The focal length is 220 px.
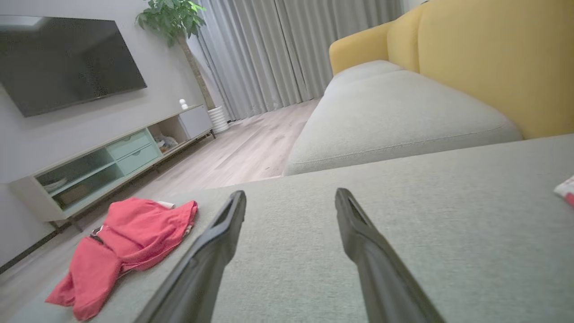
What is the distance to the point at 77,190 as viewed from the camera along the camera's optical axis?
1.792 meters

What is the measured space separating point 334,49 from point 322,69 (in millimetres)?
875

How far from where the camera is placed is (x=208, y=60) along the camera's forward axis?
368.0 cm

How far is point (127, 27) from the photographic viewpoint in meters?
2.426

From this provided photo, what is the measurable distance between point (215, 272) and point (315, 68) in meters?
3.747

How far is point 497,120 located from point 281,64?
3.459 metres

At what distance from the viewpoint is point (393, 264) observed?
2.65 inches

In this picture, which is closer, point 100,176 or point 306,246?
point 306,246

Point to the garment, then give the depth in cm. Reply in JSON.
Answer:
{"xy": [121, 242], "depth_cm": 31.7}

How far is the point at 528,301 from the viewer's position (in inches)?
5.64

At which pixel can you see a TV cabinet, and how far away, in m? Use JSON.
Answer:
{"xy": [112, 166], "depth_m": 1.919}

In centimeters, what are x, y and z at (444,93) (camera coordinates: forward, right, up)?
(66.9, 48.4, 26.5)

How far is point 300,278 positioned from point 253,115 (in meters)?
3.996

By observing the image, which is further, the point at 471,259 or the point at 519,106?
the point at 519,106

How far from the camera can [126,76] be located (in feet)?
7.513

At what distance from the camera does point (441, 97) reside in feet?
2.094

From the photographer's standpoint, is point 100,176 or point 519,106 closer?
point 519,106

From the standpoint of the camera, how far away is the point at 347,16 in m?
2.954

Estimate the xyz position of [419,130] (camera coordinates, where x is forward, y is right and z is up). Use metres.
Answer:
(0.511, 0.307, 0.115)
